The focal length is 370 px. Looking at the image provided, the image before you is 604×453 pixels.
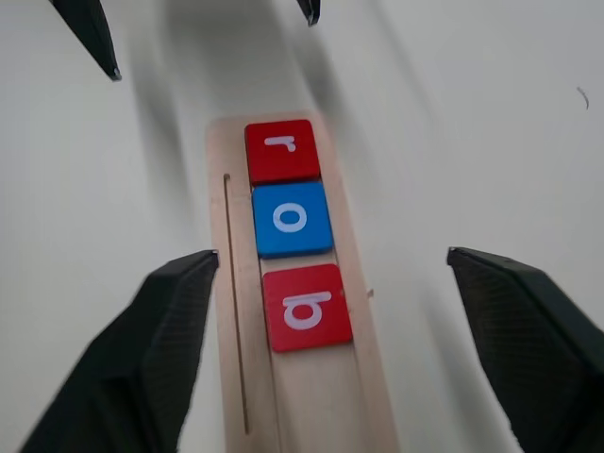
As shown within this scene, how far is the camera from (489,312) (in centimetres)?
8.3

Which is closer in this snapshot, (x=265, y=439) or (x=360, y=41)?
(x=265, y=439)

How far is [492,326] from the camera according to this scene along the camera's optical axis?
0.082 m

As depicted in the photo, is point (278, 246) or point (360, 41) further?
point (360, 41)

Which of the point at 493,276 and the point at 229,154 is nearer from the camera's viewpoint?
the point at 493,276

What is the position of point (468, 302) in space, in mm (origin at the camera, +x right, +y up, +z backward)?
(43, -19, -94)

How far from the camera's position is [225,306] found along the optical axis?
0.443ft

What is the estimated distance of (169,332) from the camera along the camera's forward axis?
6.7 centimetres

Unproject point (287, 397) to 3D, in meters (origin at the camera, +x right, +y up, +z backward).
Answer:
(-0.003, -0.057, -0.124)

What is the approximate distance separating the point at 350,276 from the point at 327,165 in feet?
0.163

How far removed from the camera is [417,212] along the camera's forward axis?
16.1 cm

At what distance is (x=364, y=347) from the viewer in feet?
0.435

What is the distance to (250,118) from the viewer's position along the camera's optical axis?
0.556 feet

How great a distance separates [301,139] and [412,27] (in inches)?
4.12

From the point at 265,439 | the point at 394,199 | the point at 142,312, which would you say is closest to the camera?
the point at 142,312

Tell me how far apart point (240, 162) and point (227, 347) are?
7.4 centimetres

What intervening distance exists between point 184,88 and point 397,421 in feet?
0.547

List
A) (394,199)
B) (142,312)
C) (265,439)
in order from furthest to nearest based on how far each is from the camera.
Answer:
1. (394,199)
2. (265,439)
3. (142,312)

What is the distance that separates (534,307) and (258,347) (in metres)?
0.088

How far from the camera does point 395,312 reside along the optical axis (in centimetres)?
14.3

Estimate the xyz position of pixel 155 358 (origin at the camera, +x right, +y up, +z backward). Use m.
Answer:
(-0.023, -0.022, -0.061)

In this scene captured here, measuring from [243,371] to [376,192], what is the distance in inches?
3.58

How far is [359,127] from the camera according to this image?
174 mm
